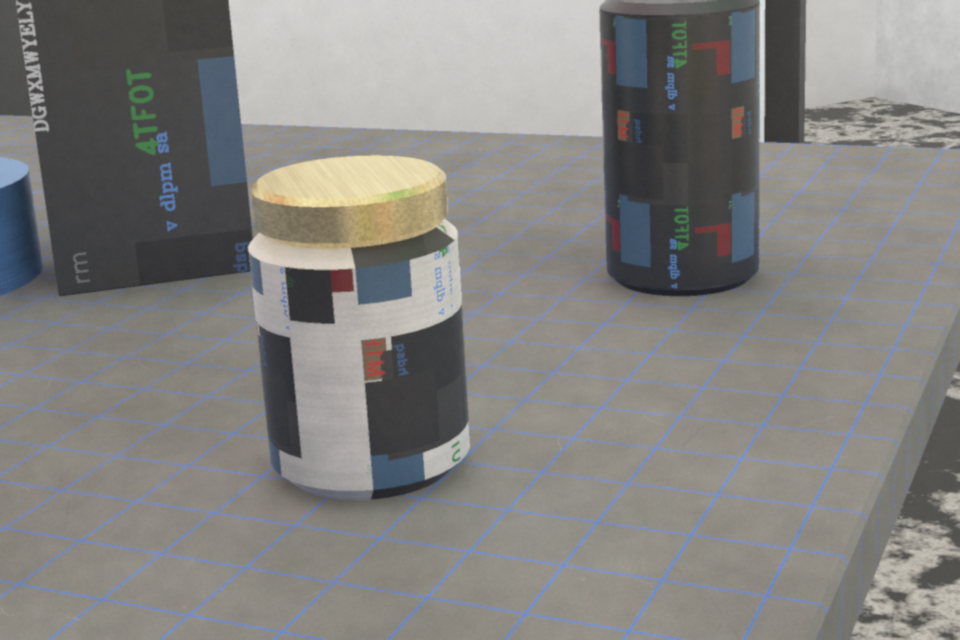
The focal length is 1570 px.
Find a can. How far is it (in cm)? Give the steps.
Position in the image: (681, 143)
Edge pixels: (603, 147), (759, 147)
Size in pixels = 759 - 603 = 156 px
Real size: about 6.5 cm
Depth = focal length * real size / size in pixels = 1570 * 6.5 / 156 = 65.4 cm
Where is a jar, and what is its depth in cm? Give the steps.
Position in the image: (359, 325)
Edge pixels: (346, 157), (374, 498)
Size in pixels = sqrt((374 - 346)^2 + (498 - 157)^2) = 342 px
Real size: about 10.7 cm
Depth = focal length * real size / size in pixels = 1570 * 10.7 / 342 = 49.1 cm
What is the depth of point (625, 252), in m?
0.66
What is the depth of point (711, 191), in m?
0.64
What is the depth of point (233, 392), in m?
0.58
